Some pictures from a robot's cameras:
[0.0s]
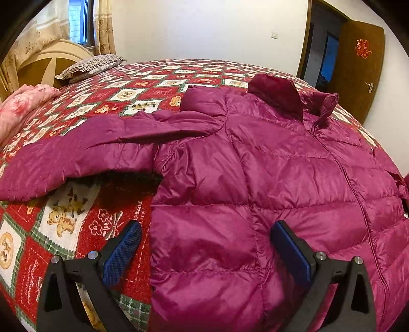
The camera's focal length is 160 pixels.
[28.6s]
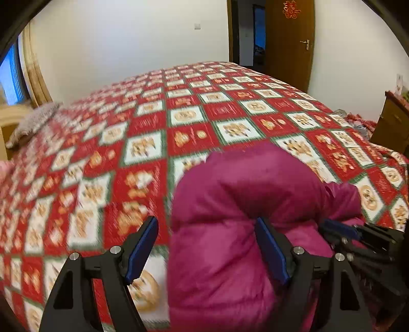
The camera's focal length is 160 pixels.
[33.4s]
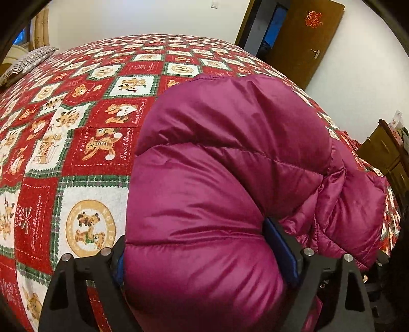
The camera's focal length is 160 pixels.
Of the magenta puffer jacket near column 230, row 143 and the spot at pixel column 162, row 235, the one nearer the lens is the spot at pixel column 162, row 235.
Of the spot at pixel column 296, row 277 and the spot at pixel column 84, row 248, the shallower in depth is the spot at pixel column 296, row 277.
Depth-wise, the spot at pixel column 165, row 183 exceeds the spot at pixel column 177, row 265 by 0.02 m.
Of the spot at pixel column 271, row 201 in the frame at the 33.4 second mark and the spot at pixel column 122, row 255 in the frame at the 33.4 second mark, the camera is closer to the spot at pixel column 122, row 255 in the frame at the 33.4 second mark.
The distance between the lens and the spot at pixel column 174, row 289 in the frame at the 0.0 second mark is 0.07 m.
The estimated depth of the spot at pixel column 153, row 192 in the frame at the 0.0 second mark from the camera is 0.13 m.
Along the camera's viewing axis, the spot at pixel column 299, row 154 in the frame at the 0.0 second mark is 0.15 m out.
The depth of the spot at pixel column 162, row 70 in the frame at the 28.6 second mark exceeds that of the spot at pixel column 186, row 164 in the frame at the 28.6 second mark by 0.69 m.
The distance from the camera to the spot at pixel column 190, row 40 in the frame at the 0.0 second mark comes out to 1.39 m.
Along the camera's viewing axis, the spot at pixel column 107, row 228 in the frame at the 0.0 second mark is 0.10 m out.
